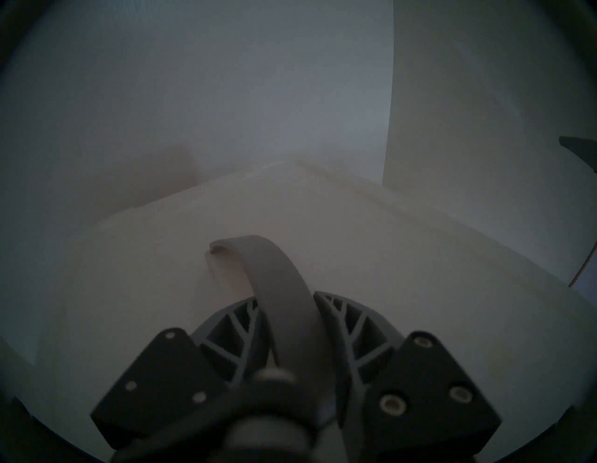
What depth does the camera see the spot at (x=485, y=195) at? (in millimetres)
440mm
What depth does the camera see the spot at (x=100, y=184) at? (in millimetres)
272mm
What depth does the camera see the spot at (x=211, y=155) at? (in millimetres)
350mm
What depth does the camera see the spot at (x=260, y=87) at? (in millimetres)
342mm
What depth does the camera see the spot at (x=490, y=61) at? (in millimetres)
306mm
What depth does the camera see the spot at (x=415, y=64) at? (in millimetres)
431mm
